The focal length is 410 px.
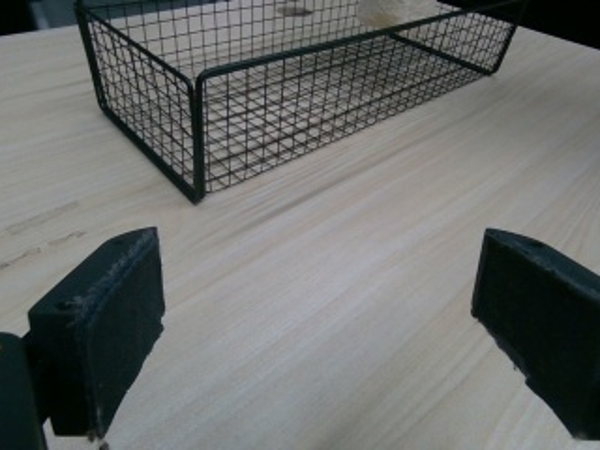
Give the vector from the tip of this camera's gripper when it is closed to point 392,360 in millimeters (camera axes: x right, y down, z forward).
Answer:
(37, 55, 74)

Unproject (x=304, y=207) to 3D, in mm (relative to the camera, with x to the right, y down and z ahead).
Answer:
(3, -11, 260)

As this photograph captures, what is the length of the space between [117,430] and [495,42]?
53.3cm

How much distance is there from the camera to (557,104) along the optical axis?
0.402 m

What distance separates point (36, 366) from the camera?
0.202 ft

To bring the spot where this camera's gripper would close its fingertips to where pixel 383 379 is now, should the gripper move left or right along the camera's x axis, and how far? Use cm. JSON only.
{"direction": "right", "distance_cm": 3.2}

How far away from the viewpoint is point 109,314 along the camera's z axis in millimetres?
69

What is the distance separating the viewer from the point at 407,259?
0.234 meters

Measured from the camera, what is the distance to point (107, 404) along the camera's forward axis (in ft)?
0.228

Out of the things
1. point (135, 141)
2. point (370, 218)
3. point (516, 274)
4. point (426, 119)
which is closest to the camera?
point (516, 274)

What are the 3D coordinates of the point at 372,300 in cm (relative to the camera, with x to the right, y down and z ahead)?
(3.7, 3.9, 21.1)

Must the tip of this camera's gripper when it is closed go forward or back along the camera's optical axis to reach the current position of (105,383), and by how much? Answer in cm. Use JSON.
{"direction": "back", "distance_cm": 4.6}

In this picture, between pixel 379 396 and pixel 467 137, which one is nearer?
pixel 379 396

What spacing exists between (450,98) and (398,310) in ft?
0.866

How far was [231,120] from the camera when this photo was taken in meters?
0.330

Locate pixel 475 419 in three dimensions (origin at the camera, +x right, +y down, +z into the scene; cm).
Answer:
(7.3, 8.1, 17.2)

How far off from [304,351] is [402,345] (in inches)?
1.83

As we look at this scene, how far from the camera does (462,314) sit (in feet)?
0.689

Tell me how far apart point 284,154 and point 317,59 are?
0.610ft

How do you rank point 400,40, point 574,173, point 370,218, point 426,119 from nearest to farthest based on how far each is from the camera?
point 370,218
point 574,173
point 426,119
point 400,40

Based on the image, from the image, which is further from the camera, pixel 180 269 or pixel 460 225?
pixel 460 225

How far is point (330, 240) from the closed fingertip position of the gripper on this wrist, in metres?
0.127

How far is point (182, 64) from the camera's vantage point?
1.320 feet

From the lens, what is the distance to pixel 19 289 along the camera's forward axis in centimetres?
19.6

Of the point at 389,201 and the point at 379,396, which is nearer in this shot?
the point at 379,396

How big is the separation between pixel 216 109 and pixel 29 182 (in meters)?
0.153

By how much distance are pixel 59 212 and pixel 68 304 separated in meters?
0.205
